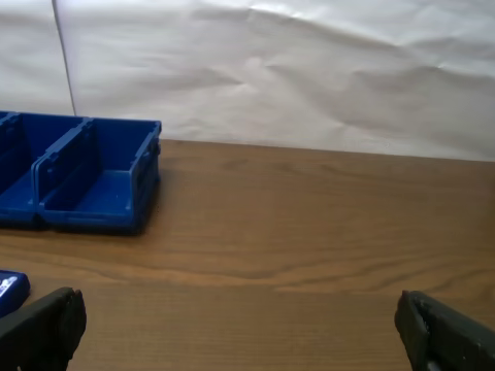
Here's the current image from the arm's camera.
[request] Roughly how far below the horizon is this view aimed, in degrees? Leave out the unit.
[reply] 30
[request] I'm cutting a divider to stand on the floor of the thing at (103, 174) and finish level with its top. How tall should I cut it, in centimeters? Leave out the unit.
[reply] 8
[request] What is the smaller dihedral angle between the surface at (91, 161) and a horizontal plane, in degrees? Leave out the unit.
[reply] 88
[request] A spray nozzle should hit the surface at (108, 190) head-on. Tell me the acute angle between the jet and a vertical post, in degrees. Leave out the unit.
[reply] 0
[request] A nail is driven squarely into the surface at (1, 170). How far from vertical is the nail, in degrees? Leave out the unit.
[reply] 89
